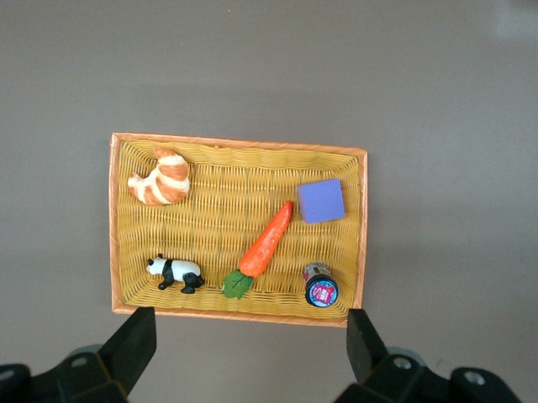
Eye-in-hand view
the basket at <241, 180> span across (centimetres) ... 27.7
the basket at <241, 180> camera distance (centimetres) ... 55.7
the basket at <241, 180> actual length (centimetres) ... 39.8
